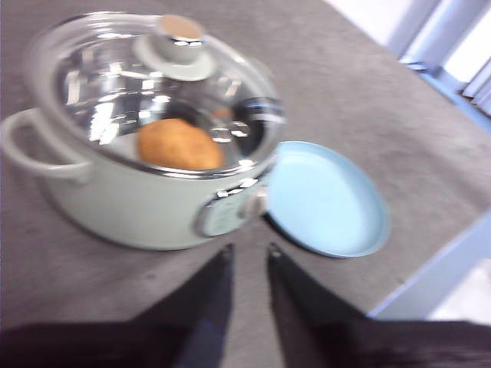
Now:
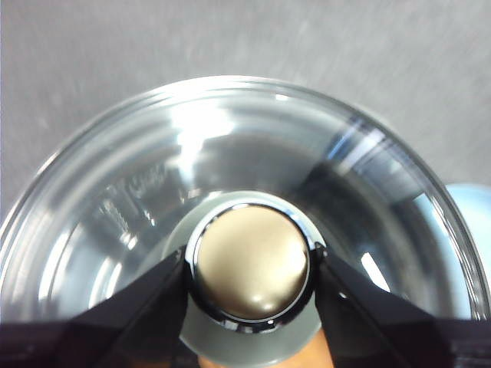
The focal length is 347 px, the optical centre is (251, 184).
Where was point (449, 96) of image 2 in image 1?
[320, 110]
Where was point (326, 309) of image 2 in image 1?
on the gripper
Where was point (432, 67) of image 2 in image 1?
[313, 94]
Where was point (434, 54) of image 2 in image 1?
[315, 89]
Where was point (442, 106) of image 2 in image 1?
[314, 114]
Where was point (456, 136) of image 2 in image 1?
[320, 129]
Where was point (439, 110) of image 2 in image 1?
[313, 115]
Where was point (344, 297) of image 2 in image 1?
on the gripper
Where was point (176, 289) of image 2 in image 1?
on the gripper
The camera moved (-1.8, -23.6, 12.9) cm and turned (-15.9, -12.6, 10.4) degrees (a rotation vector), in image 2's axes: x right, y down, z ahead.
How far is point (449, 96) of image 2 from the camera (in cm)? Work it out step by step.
In image 1: (320, 110)
Lens distortion: small
Without the rotation = (320, 110) rotated by (15.9, 12.6, -10.4) degrees = (390, -32)
Disparity in y = -32 - 96 = -128 px
Pixels from centre = -32 - 184 = -216 px
Depth = (focal length × move down - pixels from centre × move ahead) / disparity = (347 × (-23.6) - (-216) × 12.9) / (-128) = (-8189.2 - (-2786.4)) / (-128) = -5402.8 / (-128) = 42.2 cm
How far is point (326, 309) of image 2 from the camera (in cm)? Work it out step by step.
In image 1: it moves with the camera, so can't triangulate
Estimated depth ≈ 10.8 cm
